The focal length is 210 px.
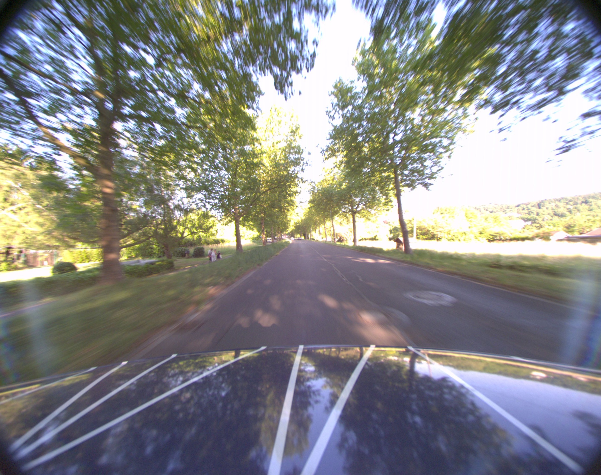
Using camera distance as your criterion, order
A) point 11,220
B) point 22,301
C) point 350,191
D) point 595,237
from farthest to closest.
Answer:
point 595,237 > point 350,191 > point 11,220 > point 22,301

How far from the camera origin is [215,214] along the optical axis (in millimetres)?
28229

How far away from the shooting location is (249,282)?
8099 mm

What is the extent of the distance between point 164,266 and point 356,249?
17.2 meters

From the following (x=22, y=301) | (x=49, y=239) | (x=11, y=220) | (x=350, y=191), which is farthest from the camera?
(x=350, y=191)

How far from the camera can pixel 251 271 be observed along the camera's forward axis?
10.0 m

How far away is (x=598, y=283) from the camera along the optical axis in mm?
10161

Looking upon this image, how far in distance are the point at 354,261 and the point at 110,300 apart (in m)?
11.2

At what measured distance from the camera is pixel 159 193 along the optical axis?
16396 millimetres

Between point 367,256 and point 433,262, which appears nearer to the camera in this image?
point 433,262

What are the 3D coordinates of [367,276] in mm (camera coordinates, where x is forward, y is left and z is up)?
(8249, -2574, -1418)

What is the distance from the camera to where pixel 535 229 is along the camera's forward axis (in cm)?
3835

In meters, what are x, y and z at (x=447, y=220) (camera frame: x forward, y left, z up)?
(48.32, -33.42, 4.49)

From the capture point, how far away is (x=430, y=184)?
12.9m

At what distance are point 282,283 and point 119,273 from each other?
17.4 ft

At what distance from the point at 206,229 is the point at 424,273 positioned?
2611cm

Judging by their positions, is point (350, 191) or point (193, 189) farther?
point (350, 191)

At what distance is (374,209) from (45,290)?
29017 millimetres

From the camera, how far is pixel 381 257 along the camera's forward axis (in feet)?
45.8

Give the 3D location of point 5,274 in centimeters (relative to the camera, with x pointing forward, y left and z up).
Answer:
(1796, 2522, -298)

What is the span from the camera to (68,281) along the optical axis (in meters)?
10.4

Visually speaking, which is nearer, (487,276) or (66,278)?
(487,276)

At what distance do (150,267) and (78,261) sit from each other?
16564mm
